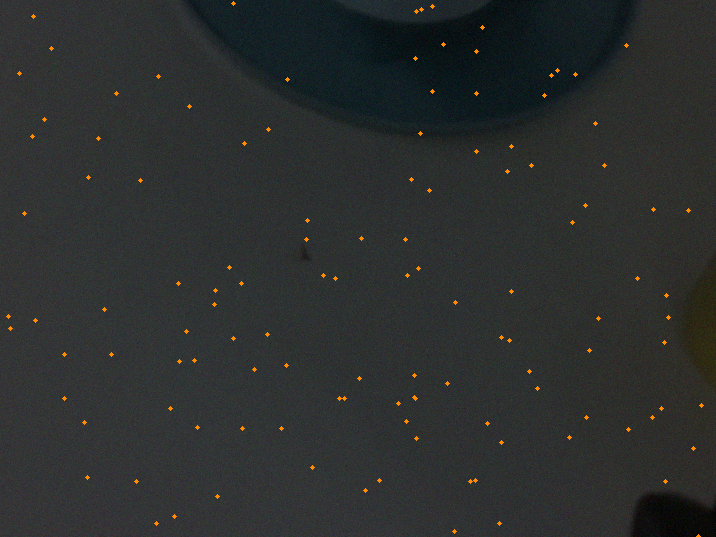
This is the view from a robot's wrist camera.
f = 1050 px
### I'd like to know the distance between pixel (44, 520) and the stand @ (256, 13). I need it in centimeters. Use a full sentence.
Going straight from pixel (44, 520) to the stand @ (256, 13) covers 19.5 centimetres.

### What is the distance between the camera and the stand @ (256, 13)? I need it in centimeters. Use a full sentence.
The distance from the camera to the stand @ (256, 13) is 38.1 centimetres.

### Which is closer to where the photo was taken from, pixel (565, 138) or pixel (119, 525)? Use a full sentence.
Between pixel (565, 138) and pixel (119, 525), the lens is nearest to pixel (119, 525).

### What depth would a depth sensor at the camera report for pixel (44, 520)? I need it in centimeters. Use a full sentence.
The camera is separated from pixel (44, 520) by 27.9 centimetres.

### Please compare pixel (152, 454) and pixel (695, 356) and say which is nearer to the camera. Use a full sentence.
Out of pixel (152, 454) and pixel (695, 356), closest to the camera is pixel (152, 454).

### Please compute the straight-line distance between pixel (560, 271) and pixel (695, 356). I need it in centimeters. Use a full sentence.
A straight line from pixel (560, 271) to pixel (695, 356) would be 5.0 centimetres long.

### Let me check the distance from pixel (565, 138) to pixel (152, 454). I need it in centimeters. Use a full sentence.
The straight-line distance between pixel (565, 138) and pixel (152, 454) is 18.7 centimetres.

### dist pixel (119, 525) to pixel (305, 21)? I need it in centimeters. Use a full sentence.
Taking depth into account, pixel (119, 525) and pixel (305, 21) are 19.4 centimetres apart.

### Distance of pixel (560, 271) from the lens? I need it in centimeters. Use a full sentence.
The photo places pixel (560, 271) at a depth of 35.5 centimetres.

